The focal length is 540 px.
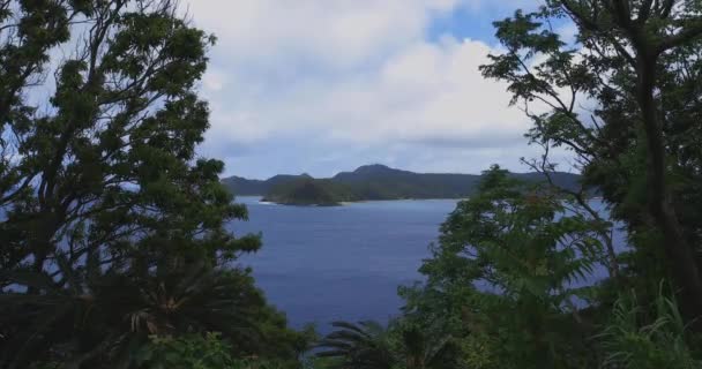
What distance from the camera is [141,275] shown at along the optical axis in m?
6.77

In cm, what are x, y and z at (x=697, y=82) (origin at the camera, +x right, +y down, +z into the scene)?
(969, -285, 1518)

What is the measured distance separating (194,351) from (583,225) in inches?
151

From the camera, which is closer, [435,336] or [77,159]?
[435,336]

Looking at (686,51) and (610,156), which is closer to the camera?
(686,51)

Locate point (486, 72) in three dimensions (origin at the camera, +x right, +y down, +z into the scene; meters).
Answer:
(4.28, -3.55, 17.16)

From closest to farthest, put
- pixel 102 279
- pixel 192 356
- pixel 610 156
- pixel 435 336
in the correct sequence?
pixel 192 356 < pixel 102 279 < pixel 435 336 < pixel 610 156

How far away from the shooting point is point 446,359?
6.88 m

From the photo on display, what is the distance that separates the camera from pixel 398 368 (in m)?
6.55

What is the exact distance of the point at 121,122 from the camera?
12492 millimetres

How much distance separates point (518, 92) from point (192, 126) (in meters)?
10.2

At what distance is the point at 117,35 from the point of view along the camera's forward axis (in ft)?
39.5

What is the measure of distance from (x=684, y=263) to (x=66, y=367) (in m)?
7.89

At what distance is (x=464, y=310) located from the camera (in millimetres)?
7086

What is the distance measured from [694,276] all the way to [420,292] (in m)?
6.85

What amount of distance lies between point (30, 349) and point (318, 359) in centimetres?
375

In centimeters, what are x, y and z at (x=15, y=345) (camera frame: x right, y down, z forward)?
(-397, 190, 643)

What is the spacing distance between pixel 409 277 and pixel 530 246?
54.2 meters

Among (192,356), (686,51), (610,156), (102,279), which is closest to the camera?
(192,356)

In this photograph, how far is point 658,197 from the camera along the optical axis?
7.78m

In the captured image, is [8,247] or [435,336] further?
[8,247]

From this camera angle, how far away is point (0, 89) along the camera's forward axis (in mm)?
11211

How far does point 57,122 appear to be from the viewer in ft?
38.1
